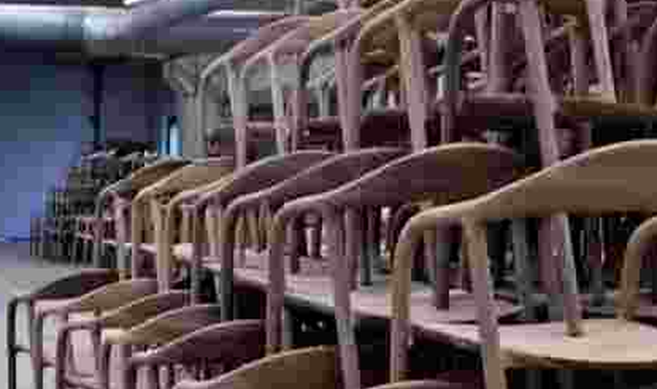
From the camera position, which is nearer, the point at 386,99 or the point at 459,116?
the point at 459,116

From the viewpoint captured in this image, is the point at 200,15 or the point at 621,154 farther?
the point at 200,15

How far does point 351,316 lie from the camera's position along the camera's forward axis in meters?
2.24

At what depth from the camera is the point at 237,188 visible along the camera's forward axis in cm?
275

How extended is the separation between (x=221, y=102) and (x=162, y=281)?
6419 millimetres

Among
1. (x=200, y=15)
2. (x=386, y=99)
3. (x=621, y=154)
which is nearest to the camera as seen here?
(x=621, y=154)

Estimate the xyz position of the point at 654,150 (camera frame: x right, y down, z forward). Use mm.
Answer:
(461, -62, 1722)

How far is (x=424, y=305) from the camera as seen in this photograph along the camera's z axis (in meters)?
2.39

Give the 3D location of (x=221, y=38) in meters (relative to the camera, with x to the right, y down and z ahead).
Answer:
(-0.91, -1.32, 10.63)

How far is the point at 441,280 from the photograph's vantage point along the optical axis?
7.70ft

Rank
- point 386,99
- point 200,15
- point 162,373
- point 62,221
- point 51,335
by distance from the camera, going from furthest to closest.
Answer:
point 62,221
point 200,15
point 51,335
point 386,99
point 162,373

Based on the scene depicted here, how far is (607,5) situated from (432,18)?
540mm

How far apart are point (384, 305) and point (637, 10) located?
101cm

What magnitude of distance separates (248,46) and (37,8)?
8116 mm

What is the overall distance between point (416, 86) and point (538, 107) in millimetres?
327

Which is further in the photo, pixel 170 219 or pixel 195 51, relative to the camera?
pixel 195 51

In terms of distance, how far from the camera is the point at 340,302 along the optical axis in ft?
7.33

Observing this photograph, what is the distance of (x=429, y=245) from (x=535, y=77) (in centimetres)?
54

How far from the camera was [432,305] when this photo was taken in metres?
2.35

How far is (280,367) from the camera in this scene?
2293mm

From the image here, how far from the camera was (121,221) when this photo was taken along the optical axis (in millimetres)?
4626

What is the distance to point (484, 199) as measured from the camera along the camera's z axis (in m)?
1.74

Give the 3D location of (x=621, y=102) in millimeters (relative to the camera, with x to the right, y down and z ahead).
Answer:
(598, -187, 2498)
